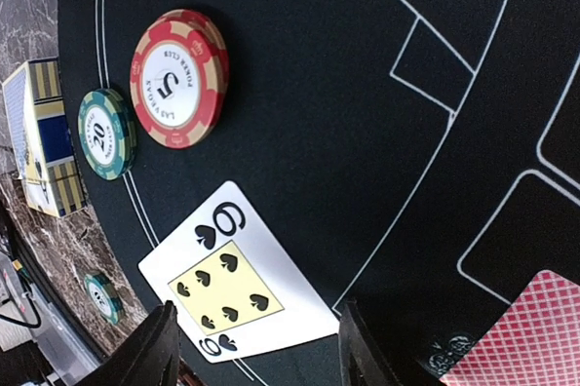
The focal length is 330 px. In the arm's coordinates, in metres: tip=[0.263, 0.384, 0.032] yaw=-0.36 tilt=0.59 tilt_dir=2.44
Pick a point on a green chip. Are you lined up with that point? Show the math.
Green chip: pixel (106, 125)
Where the gripper would land: (285, 294)
Gap right in the picture ~ -0.081 m
Gap up in the picture ~ 0.053 m
Picture right, in the arm's axes = (cos(yaw), sin(yaw)) = (cos(-0.36), sin(-0.36)) = (0.936, -0.352)
Picture up, in the arm's axes = (-sin(yaw), cos(yaw)) = (0.352, 0.936)
Move = gap right * picture right + gap up * picture up = -0.081 * (0.936, -0.352) + 0.053 * (0.352, 0.936) = (-0.057, 0.078) m
Goal = tip + move = (0.263, 0.384) + (-0.057, 0.078) = (0.206, 0.462) m
Length of the move = sqrt((-0.057)**2 + 0.078**2) = 0.097 m
Lined up (within 0.02 m)? 0.097 >= 0.02, so no
